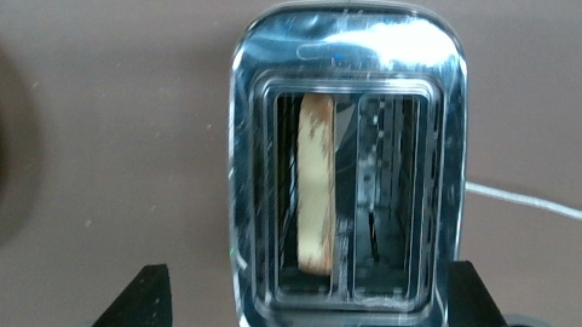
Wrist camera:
Input: Of the toast and the toaster, which object has the smaller physical size?
Output: toast
Input: Relative to the toaster near (349,177), where is the toast near (316,184) along the camera's left/right, up/down and forward/back axes? [cm]
Output: left by 2.0, down by 0.1, back by 2.0
